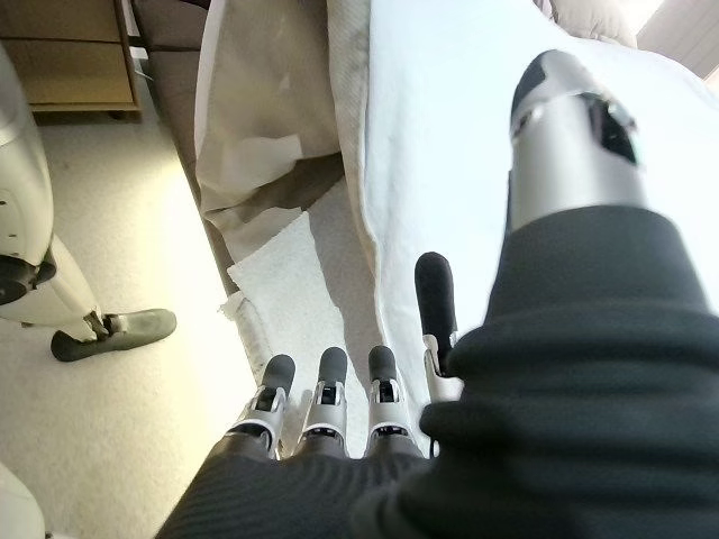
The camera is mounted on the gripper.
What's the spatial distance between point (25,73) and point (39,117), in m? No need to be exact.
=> 0.14
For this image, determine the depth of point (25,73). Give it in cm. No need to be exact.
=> 75
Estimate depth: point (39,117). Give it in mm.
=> 869
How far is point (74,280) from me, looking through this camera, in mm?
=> 462
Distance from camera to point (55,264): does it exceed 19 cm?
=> yes
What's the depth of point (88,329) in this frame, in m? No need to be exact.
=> 0.55
